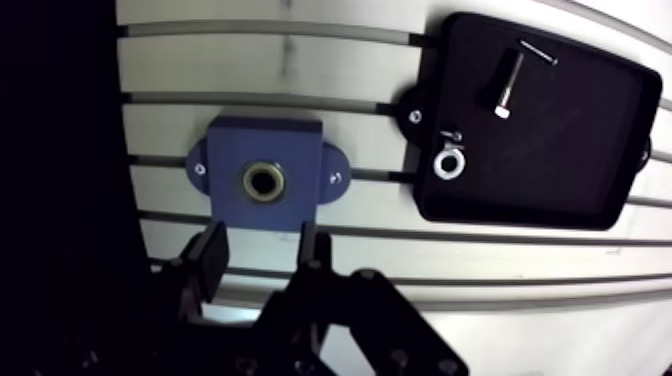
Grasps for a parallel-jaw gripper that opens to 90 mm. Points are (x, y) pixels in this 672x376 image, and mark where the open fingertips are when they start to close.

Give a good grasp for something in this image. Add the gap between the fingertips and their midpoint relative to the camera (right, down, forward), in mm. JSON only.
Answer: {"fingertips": [[489, 71], [520, 90]], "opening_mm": 28, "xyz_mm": [118, -80, 234]}

